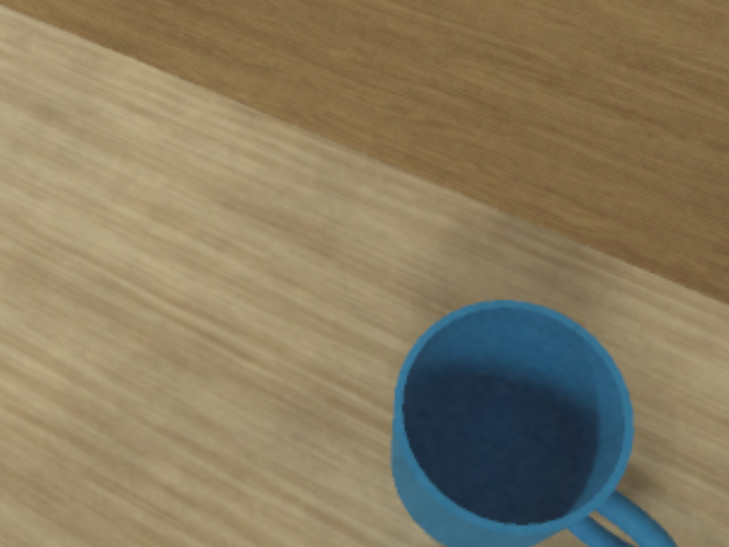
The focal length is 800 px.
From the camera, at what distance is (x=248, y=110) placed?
0.435m

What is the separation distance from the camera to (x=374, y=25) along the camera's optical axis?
1.656 m

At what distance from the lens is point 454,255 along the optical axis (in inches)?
15.67

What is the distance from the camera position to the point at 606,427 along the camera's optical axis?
298mm

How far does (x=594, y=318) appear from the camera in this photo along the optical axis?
384 mm

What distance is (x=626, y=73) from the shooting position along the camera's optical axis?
1.593 m

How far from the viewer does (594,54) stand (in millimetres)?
1614

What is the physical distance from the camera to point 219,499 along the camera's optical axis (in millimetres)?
353

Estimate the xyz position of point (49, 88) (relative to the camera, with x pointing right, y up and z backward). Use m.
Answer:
(-0.178, 0.105, -0.444)

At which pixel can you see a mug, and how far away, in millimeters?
[519,439], 358 millimeters

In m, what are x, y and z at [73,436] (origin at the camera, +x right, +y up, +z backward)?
(-0.133, -0.075, -0.365)

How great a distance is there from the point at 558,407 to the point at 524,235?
9.1 cm
